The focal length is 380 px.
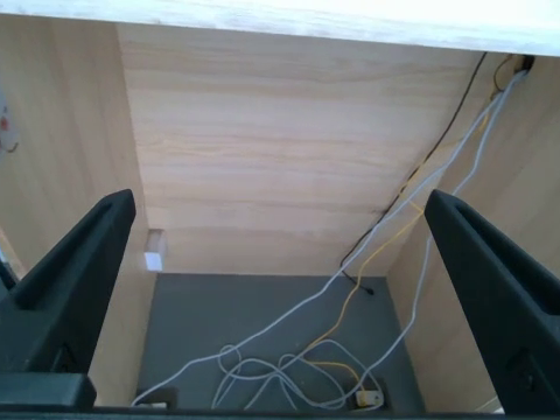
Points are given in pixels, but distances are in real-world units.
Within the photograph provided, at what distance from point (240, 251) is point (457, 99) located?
0.638m

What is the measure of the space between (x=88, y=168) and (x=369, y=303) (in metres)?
0.895

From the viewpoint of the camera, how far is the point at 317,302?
45.44 inches

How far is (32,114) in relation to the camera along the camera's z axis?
0.375m

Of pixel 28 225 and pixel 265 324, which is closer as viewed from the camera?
pixel 28 225

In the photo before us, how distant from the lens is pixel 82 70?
51.0cm

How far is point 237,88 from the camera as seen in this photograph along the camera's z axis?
762mm

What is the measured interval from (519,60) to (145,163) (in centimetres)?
75.8

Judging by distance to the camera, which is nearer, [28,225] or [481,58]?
[28,225]

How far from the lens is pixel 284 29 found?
212 millimetres

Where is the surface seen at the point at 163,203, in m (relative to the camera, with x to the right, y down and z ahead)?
(-0.279, -0.013, 0.949)

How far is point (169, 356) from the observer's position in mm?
990

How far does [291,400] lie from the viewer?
978mm

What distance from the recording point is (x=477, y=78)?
2.619 feet

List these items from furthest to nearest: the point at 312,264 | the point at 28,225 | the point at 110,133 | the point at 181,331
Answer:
the point at 312,264
the point at 181,331
the point at 110,133
the point at 28,225

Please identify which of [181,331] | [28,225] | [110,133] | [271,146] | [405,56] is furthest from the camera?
[181,331]

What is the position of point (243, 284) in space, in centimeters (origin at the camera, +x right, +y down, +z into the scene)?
(-10.7, 22.0, 115.8)

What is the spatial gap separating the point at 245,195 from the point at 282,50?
0.357 meters

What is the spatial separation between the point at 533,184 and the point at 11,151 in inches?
31.04

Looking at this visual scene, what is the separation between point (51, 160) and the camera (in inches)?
16.49

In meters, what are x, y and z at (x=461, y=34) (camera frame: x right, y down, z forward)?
(0.097, -0.094, 0.223)

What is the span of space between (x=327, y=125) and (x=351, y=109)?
0.192ft

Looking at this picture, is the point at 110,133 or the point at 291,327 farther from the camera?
the point at 291,327
